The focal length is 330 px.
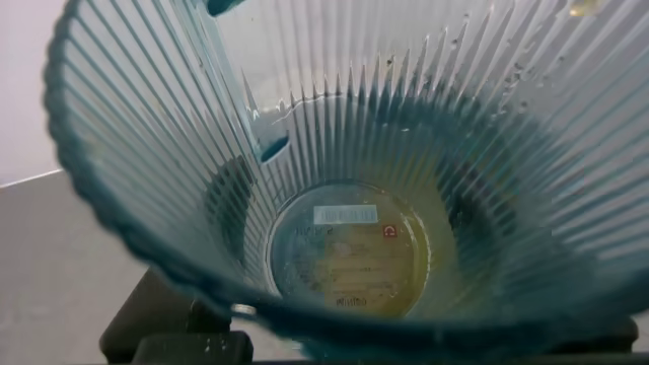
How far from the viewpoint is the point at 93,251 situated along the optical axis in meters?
0.483

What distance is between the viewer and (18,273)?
1.768ft

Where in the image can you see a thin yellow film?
[406, 289]

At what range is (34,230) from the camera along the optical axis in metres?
0.574

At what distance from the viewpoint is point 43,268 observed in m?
0.517

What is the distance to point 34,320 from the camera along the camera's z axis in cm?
47.2

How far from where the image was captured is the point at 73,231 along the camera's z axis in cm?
52.4

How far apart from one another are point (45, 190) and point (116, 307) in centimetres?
36.0

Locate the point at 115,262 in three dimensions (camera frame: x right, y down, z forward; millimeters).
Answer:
(-284, 113, 454)

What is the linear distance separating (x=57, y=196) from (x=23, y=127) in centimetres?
12.8

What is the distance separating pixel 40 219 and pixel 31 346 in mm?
231

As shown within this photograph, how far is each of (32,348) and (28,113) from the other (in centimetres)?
35.3

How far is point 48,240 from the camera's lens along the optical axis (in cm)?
54.4

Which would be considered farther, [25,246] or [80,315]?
[25,246]

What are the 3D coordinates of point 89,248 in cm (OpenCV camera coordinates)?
(-34.4, 10.2, 48.8)

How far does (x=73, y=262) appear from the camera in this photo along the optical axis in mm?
492

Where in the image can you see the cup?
[151,151]
